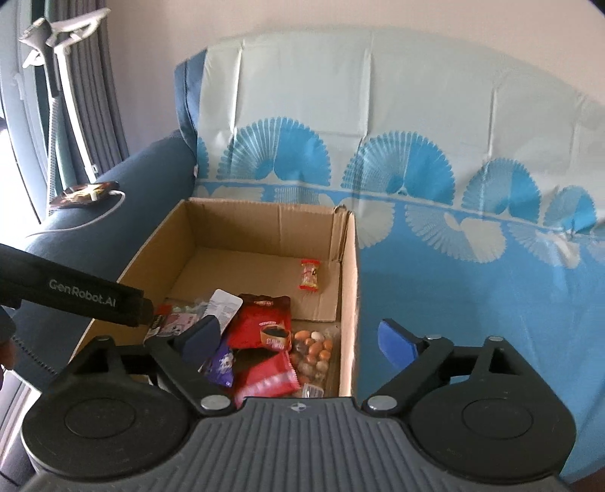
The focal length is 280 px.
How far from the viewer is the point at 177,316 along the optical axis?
36.4 centimetres

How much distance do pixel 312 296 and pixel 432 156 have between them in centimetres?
43.8

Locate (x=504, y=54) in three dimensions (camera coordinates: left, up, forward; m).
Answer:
(-0.526, 0.516, 0.443)

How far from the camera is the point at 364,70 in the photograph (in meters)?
0.54

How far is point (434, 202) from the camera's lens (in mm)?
608

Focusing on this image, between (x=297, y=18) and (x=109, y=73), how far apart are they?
28.01 inches

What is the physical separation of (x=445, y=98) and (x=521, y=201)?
0.34m

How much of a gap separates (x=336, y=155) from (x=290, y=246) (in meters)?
0.27

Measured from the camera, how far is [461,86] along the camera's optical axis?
0.51 m

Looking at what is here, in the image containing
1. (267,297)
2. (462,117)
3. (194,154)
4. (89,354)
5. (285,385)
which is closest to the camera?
(89,354)

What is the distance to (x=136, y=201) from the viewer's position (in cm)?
47.7

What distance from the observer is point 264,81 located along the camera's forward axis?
0.58m

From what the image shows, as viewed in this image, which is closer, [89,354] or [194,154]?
[89,354]

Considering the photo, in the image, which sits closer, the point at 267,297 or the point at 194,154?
the point at 267,297

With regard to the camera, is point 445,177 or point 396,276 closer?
point 396,276

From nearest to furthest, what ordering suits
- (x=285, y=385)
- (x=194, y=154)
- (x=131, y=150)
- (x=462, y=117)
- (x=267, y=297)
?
(x=285, y=385), (x=267, y=297), (x=462, y=117), (x=194, y=154), (x=131, y=150)

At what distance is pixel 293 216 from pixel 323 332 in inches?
7.24

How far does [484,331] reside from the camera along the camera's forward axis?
384mm

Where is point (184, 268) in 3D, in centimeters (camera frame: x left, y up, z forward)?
(20.0, -2.3, 46.6)

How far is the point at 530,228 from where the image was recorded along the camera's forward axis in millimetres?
576

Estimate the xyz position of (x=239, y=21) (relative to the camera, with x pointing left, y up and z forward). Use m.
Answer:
(0.174, 0.676, 0.604)

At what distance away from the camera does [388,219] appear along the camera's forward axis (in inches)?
23.60

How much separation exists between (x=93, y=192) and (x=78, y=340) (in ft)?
0.87
